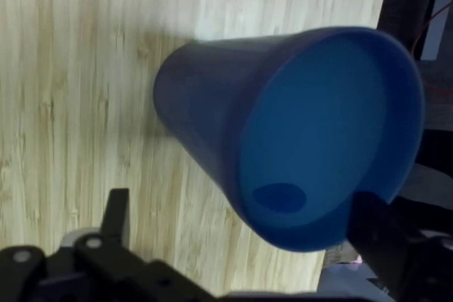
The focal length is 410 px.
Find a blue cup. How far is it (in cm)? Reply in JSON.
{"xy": [312, 152], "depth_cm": 18.5}
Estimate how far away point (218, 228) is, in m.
0.302
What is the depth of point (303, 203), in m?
0.187
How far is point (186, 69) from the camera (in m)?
0.205
